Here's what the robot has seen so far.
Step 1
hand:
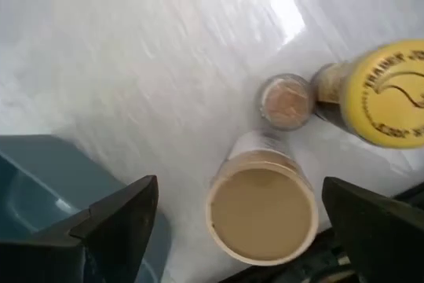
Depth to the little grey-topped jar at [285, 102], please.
I'd estimate 17.0 centimeters.
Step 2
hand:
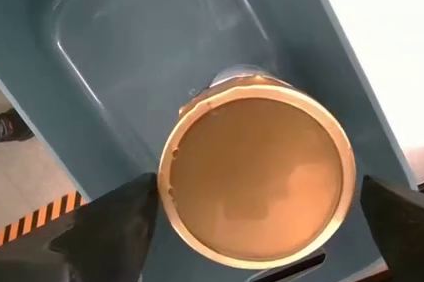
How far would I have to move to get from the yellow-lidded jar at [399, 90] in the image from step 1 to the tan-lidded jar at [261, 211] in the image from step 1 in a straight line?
About 8.7 centimeters apart.
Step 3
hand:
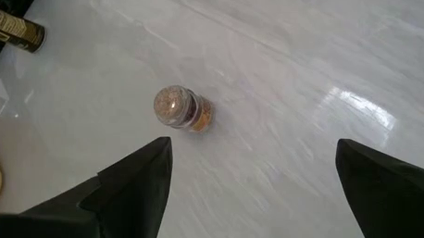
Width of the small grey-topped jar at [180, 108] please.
I'd estimate 3.8 centimeters.
